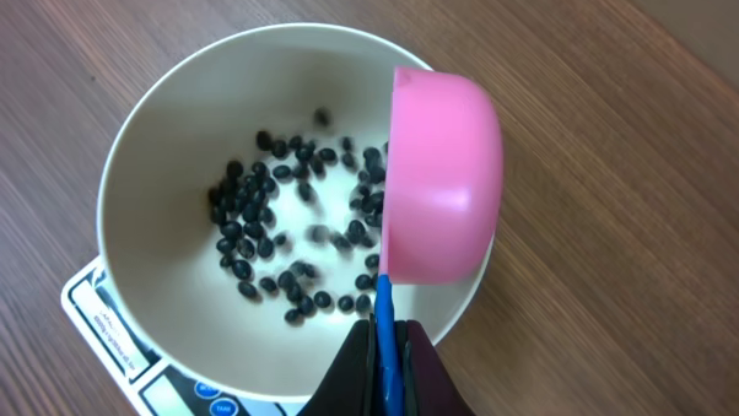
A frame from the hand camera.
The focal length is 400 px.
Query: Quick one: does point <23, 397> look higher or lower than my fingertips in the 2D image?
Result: lower
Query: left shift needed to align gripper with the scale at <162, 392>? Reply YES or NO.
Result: YES
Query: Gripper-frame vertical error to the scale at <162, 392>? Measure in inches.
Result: down by 4.8
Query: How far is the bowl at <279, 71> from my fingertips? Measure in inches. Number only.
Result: 6.3
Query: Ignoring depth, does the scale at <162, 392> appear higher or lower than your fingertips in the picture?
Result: lower
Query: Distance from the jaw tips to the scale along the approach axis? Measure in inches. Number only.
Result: 3.2
